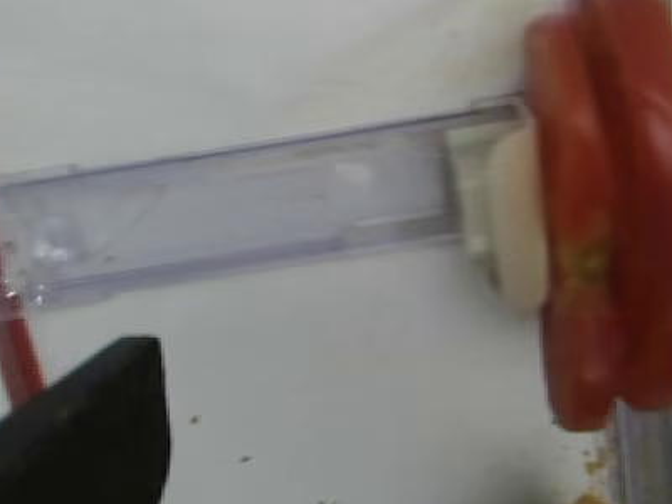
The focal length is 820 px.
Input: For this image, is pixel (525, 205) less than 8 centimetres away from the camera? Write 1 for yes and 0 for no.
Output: 0
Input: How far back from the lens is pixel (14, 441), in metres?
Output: Around 0.092 metres.
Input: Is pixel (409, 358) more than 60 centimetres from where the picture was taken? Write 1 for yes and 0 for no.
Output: 0
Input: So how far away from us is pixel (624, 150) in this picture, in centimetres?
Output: Roughly 15.3 centimetres.
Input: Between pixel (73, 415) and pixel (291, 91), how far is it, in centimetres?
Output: I get 13.2 centimetres.
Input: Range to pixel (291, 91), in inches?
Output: Roughly 8.4 inches.
